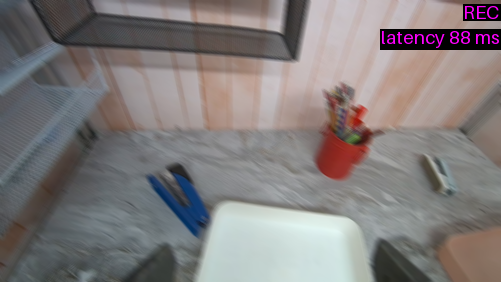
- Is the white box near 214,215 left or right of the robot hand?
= left
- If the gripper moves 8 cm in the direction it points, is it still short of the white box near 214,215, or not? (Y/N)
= Y
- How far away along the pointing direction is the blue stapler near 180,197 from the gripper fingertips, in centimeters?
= 22.9
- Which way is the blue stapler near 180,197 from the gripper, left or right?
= left
